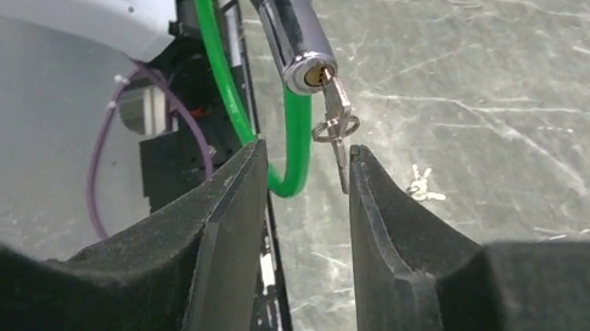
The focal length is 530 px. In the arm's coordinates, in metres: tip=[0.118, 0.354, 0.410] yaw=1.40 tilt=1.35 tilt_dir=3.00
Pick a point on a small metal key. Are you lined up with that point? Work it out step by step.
Small metal key: pixel (340, 124)
Spot straight below the gripper: (369, 302)
Offset right in the picture ≈ 0.007 m (as if seen from straight overhead; perspective puts the point's pixel left of the landing spot)
Offset up in the picture ≈ 0.022 m
Picture right, in the arm's axes = (cos(yaw), sin(yaw)) = (cos(1.40), sin(1.40)) = (0.170, 0.985)
Picture up, in the arm's axes = (-sin(yaw), cos(yaw)) = (-0.985, 0.170)
Move = offset right · picture right + offset up · picture up = 0.007 · (0.170, 0.985) + 0.022 · (-0.985, 0.170) = (-0.020, 0.011) m
New position = tip + move = (0.118, 0.354) + (-0.020, 0.011) = (0.098, 0.365) m
Distance to move = √((-0.020)² + 0.011²) = 0.023 m
Lined up (within 0.02 m)? 0.023 ≥ 0.02, so no
